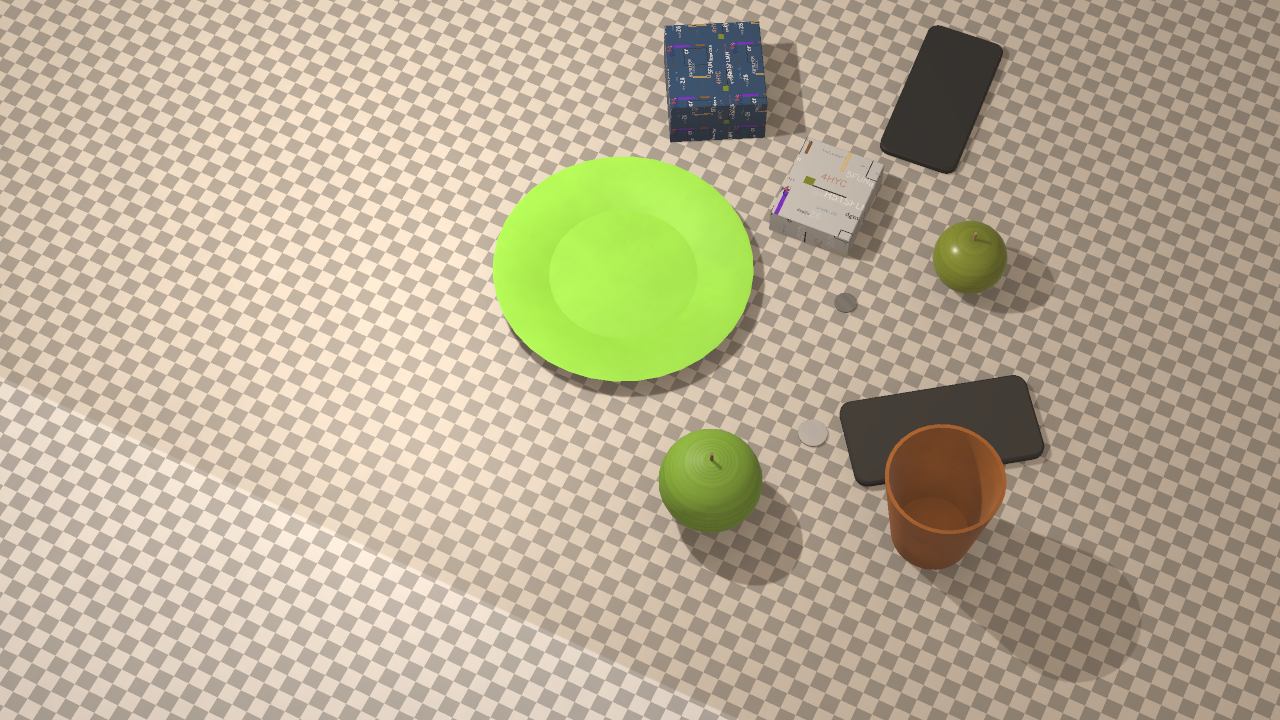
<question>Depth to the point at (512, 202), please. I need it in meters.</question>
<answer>1.98</answer>
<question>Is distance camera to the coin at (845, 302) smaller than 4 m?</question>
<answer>yes</answer>
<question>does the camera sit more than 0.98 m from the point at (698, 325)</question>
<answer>yes</answer>
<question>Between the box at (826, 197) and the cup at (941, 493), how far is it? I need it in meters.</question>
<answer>0.28</answer>
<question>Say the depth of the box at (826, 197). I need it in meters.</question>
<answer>1.94</answer>
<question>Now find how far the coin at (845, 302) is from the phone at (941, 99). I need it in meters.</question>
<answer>0.22</answer>
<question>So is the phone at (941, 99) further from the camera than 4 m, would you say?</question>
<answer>no</answer>
